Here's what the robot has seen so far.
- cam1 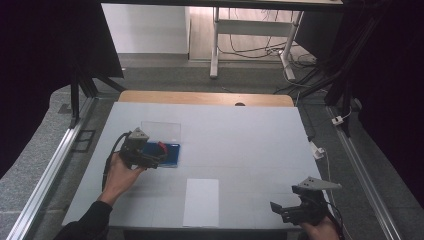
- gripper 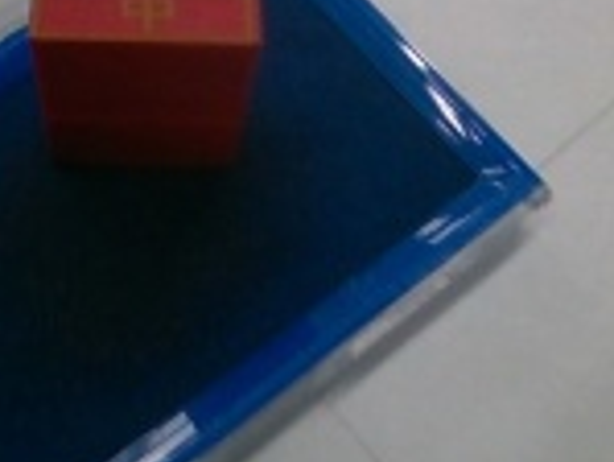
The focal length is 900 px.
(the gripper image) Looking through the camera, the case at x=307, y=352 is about 15.0 cm away.
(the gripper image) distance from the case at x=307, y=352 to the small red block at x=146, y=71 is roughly 5.3 cm
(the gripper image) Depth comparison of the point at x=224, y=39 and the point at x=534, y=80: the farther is the point at x=534, y=80.
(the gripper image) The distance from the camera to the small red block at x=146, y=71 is 13.3 cm.
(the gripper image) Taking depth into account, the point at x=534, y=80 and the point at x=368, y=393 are 7.8 cm apart.
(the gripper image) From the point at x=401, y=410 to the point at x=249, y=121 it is 5.9 cm.
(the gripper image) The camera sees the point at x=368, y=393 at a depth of 16.6 cm.
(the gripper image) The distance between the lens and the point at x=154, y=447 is 14.1 cm.
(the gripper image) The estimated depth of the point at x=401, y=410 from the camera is 16.6 cm.
